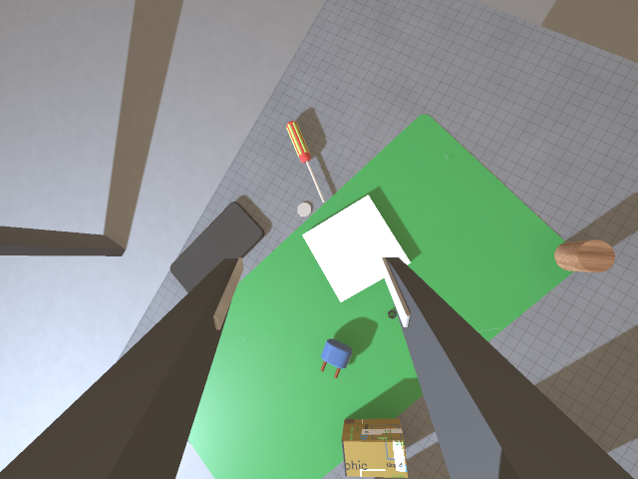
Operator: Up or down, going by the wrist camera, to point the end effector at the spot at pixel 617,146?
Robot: Up
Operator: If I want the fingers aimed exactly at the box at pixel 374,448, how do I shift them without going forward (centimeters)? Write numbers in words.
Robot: Right: seven centimetres, down: twenty-eight centimetres
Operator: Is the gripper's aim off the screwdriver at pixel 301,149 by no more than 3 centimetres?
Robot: Yes
